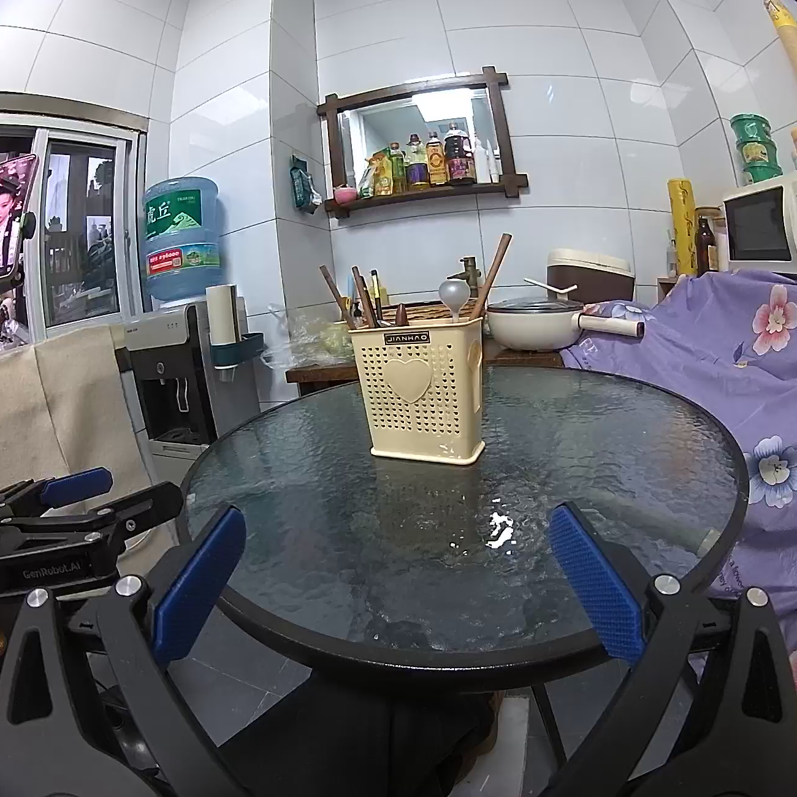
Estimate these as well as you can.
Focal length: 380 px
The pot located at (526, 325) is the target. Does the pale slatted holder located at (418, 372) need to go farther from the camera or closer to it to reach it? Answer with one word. farther
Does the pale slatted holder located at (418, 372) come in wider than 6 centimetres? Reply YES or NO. YES
